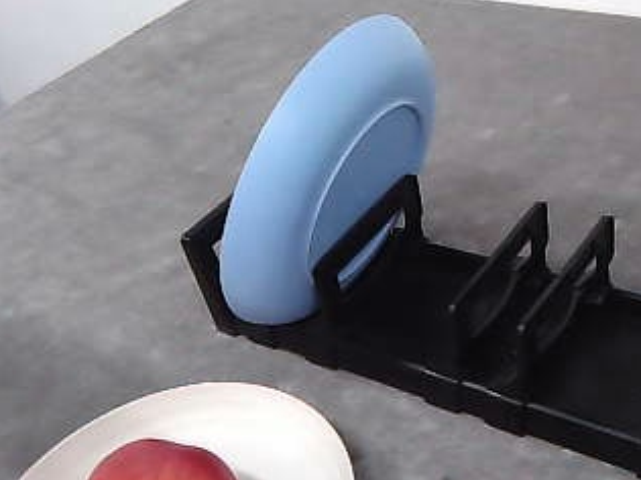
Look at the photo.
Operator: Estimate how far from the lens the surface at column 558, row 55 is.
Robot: ~0.82 metres
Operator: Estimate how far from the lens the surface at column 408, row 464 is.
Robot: ~0.49 metres
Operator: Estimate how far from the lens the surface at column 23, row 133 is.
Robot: ~0.93 metres
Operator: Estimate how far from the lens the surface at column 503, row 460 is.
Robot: ~0.48 metres
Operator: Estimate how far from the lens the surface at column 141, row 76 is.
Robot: ~0.98 metres
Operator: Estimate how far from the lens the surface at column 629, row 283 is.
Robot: ~0.57 metres
